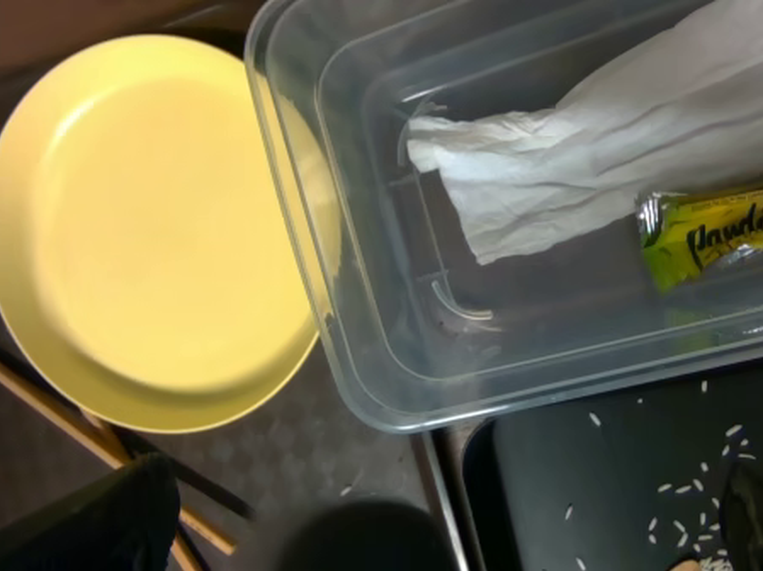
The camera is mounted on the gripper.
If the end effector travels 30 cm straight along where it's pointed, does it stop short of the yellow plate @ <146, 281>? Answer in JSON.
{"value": false}

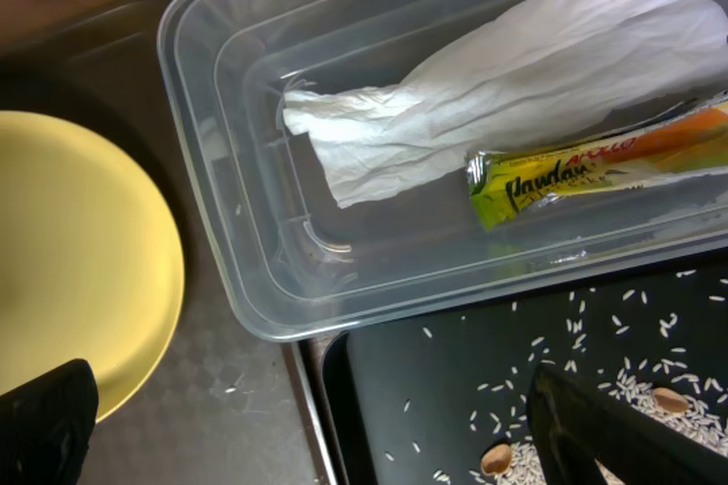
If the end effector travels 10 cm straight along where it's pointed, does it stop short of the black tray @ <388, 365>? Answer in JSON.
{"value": true}

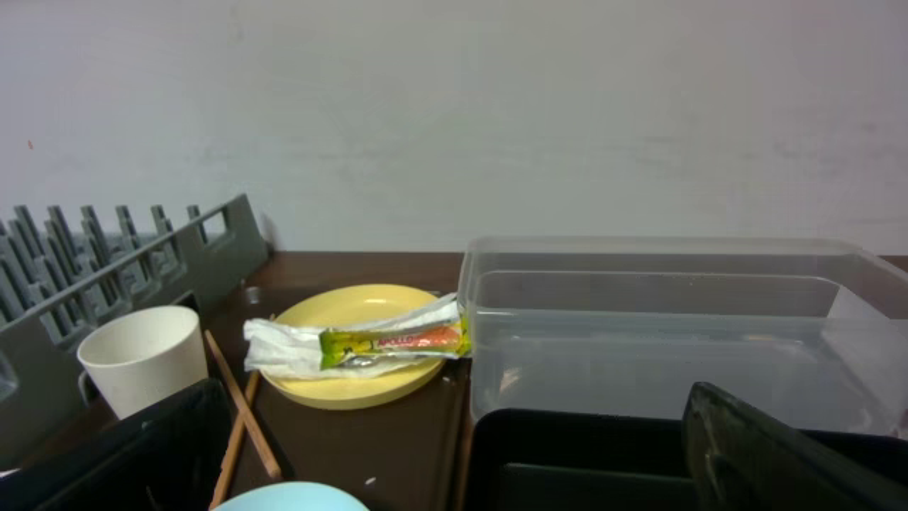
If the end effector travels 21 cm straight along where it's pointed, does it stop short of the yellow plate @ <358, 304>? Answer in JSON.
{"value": true}

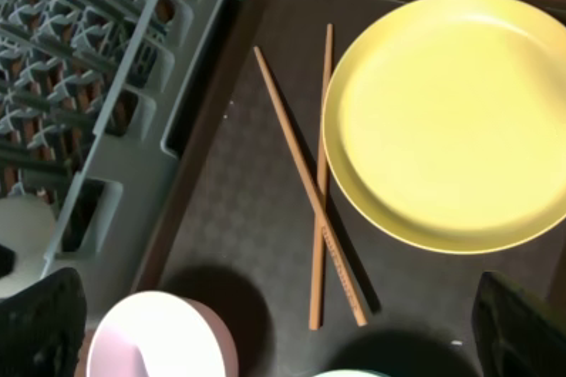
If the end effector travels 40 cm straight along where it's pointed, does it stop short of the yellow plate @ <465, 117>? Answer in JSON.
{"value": false}

